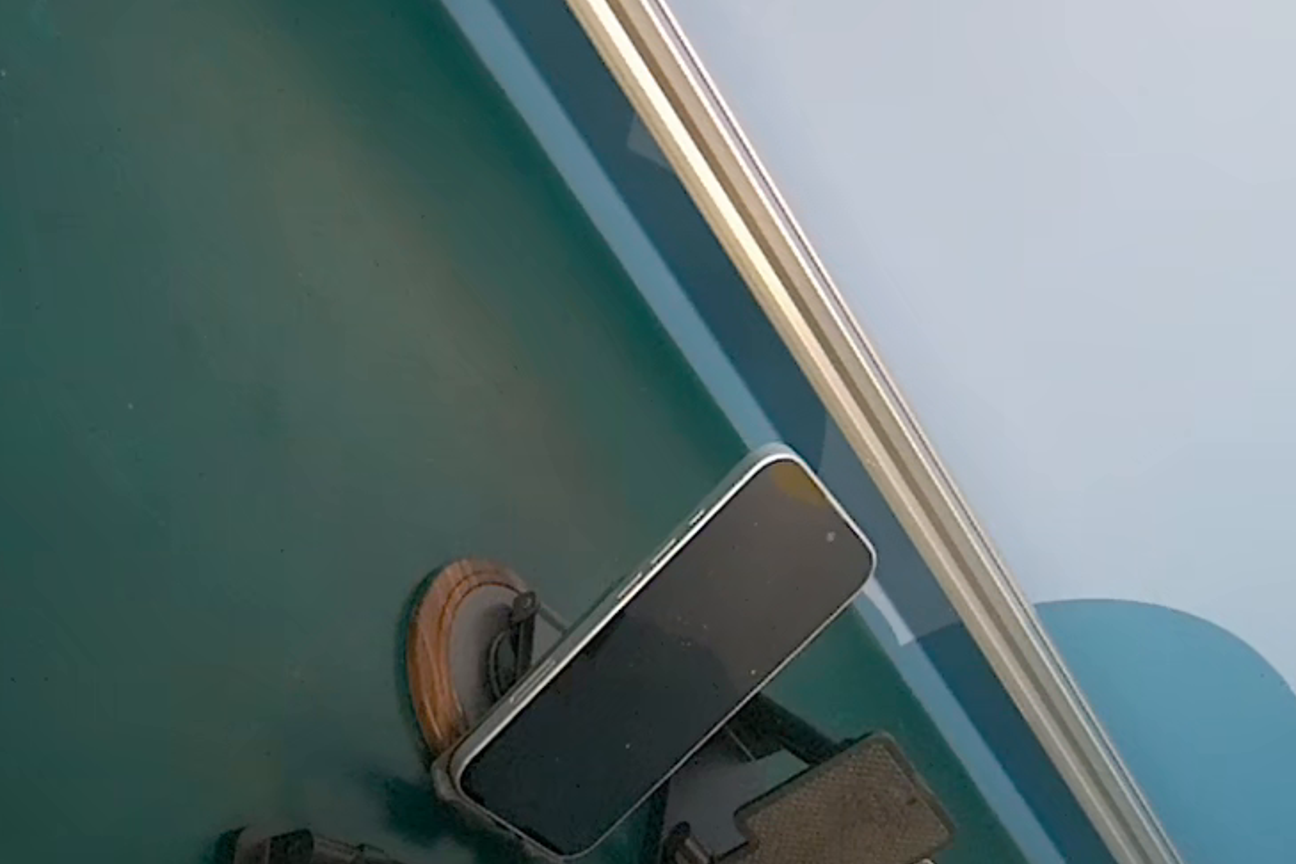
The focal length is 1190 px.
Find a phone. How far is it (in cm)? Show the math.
Position in the image: (744, 587)
Edge pixels: (491, 827), (833, 500)
Apparent span = sqrt((833 - 491)^2 + (827 - 500)^2) = 473 px
Physical span ≈ 14.6 cm
Distance = focal length * physical span / apparent span = 1190 * 14.6 / 473 = 36.7 cm
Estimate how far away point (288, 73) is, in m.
0.440
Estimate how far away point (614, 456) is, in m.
0.536
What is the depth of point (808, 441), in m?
0.645
